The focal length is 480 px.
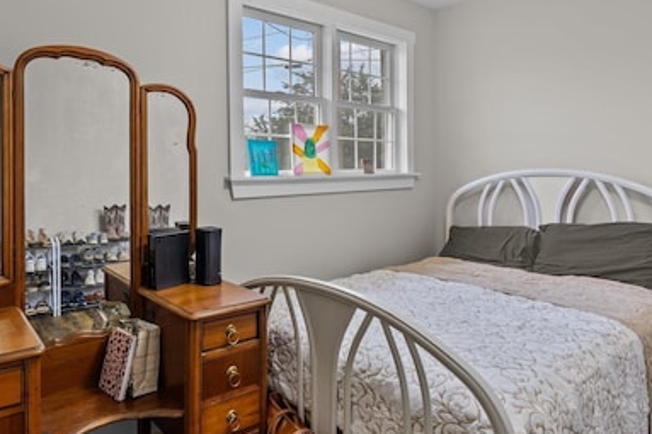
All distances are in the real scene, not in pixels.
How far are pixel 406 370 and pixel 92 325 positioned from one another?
1.18 m

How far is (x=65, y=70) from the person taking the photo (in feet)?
5.52

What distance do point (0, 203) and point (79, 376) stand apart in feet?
2.33

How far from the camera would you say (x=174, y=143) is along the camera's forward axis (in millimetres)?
2012

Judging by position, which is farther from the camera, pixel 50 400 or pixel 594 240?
pixel 594 240

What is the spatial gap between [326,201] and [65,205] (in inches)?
64.3

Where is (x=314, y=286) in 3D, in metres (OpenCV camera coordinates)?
(-0.05, 0.25, 1.74)

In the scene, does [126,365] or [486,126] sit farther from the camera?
[486,126]

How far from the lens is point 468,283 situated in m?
2.79

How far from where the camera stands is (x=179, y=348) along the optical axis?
1.70 meters

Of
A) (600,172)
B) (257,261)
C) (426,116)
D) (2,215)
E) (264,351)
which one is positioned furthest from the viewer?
(426,116)

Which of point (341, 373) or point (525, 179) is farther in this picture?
point (525, 179)

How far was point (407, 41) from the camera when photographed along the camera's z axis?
11.6 feet

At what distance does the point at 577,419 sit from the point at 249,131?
6.58ft

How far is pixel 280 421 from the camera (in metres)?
1.80

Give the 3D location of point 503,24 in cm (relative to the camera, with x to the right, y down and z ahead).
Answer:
(123, -136, 344)

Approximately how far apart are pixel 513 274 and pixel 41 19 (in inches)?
109

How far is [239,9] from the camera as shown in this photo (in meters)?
2.44

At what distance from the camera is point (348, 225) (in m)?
3.19

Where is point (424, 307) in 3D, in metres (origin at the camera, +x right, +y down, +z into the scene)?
(0.45, 0.42, 2.35)

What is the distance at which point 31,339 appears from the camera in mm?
1319

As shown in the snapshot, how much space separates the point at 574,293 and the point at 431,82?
196 centimetres

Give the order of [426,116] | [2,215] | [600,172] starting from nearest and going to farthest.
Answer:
[2,215]
[600,172]
[426,116]
